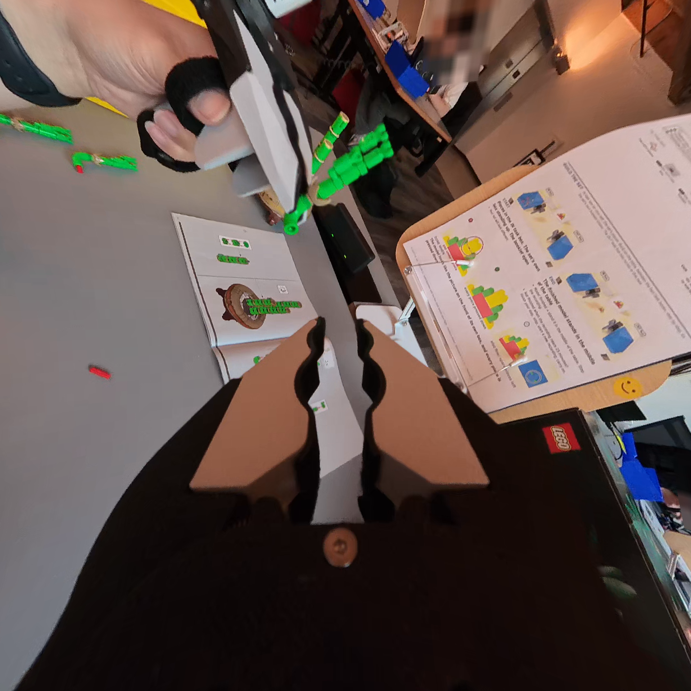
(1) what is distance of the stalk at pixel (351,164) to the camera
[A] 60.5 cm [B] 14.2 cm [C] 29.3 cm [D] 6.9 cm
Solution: B
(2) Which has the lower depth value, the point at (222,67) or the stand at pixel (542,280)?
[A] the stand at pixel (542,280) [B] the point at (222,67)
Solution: B
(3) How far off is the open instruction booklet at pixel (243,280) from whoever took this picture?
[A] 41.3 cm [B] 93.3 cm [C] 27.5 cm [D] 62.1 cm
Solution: A
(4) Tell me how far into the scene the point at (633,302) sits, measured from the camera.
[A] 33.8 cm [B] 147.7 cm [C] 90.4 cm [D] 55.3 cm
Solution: A
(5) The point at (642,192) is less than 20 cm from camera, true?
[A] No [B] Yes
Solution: A
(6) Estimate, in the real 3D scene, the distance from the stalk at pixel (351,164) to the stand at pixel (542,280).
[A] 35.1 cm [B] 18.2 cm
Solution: A
